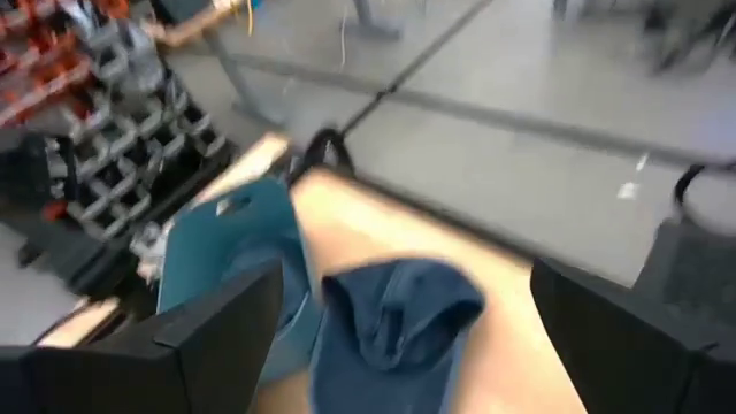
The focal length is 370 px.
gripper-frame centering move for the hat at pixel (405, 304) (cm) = right 3.2, down 21.3
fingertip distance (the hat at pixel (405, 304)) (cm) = 36.1
